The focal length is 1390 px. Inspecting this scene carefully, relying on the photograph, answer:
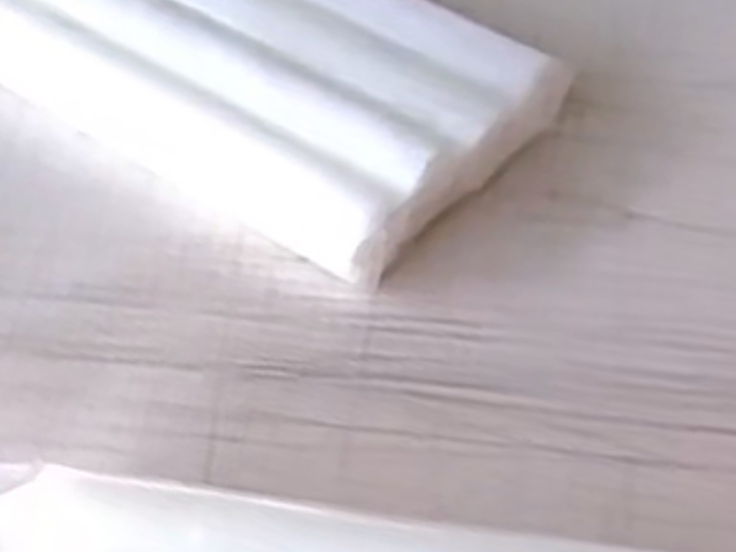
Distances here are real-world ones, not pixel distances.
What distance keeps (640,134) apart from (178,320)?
0.17 meters

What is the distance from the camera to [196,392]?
409 millimetres

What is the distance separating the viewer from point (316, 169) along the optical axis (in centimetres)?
44.9

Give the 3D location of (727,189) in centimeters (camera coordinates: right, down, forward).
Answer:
(11.4, -2.7, 46.0)

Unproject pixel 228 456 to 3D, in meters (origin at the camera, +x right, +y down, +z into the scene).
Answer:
(-0.040, 0.052, 0.392)

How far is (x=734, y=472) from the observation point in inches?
15.36

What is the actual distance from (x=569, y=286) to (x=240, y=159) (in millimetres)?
114

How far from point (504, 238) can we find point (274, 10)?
12.2 cm

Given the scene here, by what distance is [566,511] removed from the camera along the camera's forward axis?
0.39 m

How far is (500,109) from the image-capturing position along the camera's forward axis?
45.3cm

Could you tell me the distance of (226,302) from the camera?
43.0 cm

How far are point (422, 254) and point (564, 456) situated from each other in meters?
0.08

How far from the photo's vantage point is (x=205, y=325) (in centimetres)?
42.5

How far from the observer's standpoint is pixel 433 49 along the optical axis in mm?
473

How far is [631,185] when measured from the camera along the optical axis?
0.46 meters

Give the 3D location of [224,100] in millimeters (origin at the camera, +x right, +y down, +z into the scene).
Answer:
(-49, -59, 472)

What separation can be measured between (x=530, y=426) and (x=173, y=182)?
14.5cm

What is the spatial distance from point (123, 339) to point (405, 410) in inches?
3.55
